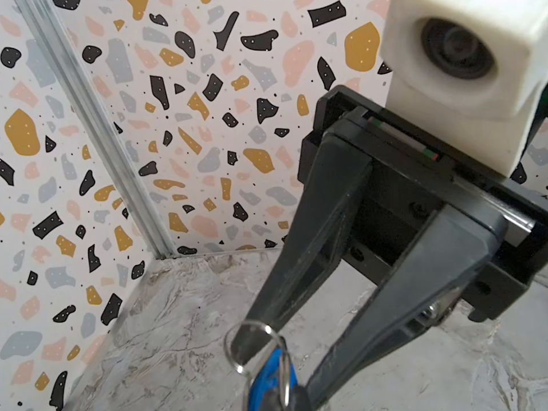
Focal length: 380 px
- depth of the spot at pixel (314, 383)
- approx. 11.5 cm
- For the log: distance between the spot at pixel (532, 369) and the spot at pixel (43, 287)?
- approx. 67.2 cm
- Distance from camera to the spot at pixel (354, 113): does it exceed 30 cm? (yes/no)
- no
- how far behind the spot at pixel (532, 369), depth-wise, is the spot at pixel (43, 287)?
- approx. 16.5 cm
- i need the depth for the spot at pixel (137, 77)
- approx. 66.9 cm
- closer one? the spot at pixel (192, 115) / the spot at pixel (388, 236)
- the spot at pixel (388, 236)
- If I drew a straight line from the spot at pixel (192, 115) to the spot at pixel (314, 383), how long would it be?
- approx. 62.7 cm
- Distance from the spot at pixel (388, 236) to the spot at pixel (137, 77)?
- approx. 61.8 cm
